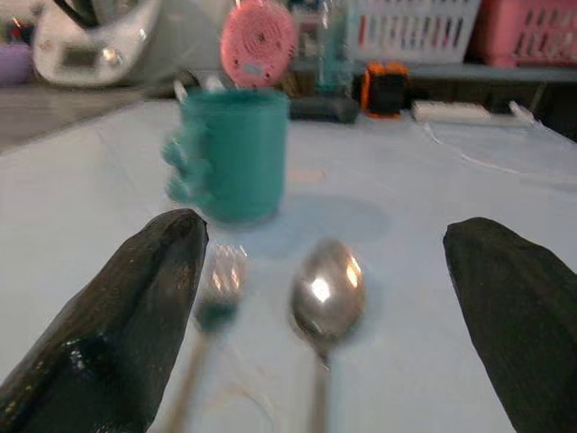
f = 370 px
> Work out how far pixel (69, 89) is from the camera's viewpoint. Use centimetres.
83.7 cm
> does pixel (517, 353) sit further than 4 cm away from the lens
Yep
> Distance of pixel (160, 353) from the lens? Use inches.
2.8 in
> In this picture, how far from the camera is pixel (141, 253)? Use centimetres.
7.2 cm
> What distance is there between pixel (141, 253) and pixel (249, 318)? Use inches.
5.3 in
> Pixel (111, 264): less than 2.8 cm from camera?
Nope
